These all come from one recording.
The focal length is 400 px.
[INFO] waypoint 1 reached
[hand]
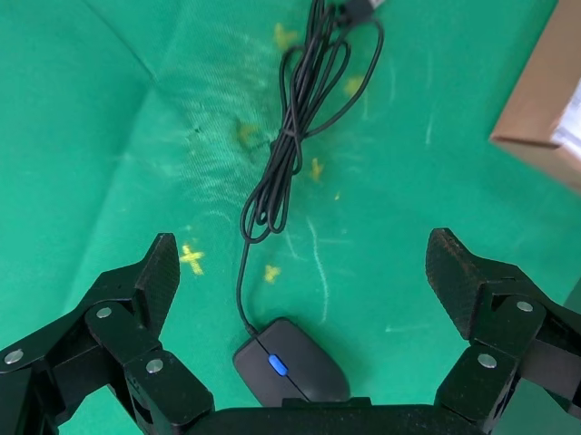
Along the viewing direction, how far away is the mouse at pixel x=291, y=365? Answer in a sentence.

In camera coordinates, the mouse at pixel x=291, y=365 has a depth of 0.289 m.

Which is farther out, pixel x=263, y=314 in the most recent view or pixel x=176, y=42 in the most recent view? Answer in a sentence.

Between pixel x=263, y=314 in the most recent view and pixel x=176, y=42 in the most recent view, the greater distance from the camera belongs to pixel x=263, y=314 in the most recent view.

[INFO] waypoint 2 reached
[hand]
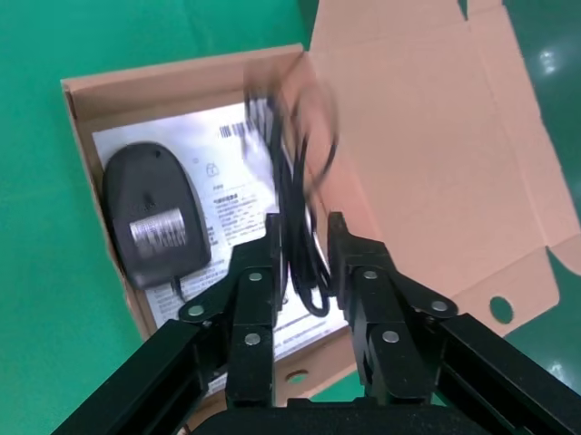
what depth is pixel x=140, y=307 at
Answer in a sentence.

Measured from the camera, pixel x=140, y=307 is 0.264 m away.

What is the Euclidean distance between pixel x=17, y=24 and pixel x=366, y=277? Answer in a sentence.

Measured in 3D, the distance from pixel x=17, y=24 to pixel x=366, y=277 is 0.314 m.

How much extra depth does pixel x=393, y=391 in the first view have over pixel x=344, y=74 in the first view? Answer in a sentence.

Compared with pixel x=344, y=74 in the first view, pixel x=393, y=391 in the first view is farther from the lens by 0.115 m.

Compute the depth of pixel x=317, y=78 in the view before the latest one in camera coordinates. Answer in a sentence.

The distance between the lens and pixel x=317, y=78 in the view before the latest one is 0.233 m.

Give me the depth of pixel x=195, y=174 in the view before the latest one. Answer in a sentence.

The depth of pixel x=195, y=174 in the view before the latest one is 0.229 m.

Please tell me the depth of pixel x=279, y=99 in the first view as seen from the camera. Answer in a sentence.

Pixel x=279, y=99 in the first view appears at a camera distance of 0.233 m.

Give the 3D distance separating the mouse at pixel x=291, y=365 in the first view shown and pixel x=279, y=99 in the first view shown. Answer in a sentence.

The mouse at pixel x=291, y=365 in the first view shown and pixel x=279, y=99 in the first view shown sit about 0.187 m from each other.

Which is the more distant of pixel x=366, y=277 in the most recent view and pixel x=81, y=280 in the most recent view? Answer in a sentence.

Of pixel x=366, y=277 in the most recent view and pixel x=81, y=280 in the most recent view, the more remote from the camera is pixel x=81, y=280 in the most recent view.

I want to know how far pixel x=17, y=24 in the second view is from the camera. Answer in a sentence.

The camera is separated from pixel x=17, y=24 in the second view by 0.277 m.

